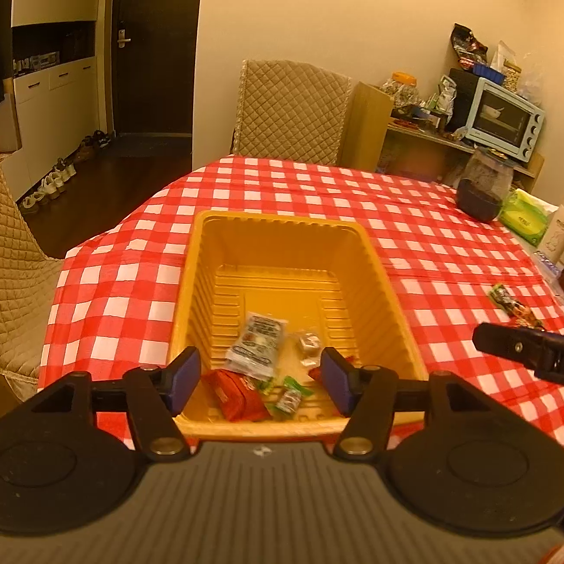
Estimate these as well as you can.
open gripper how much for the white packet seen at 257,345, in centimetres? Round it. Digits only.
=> 4
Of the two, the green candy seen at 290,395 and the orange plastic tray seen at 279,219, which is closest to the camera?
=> green candy
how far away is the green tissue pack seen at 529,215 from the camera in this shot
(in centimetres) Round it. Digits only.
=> 61
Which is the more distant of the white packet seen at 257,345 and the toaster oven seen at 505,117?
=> toaster oven
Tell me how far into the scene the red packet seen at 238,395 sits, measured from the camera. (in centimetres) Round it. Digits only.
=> 26
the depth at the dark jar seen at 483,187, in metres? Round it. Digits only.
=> 0.60
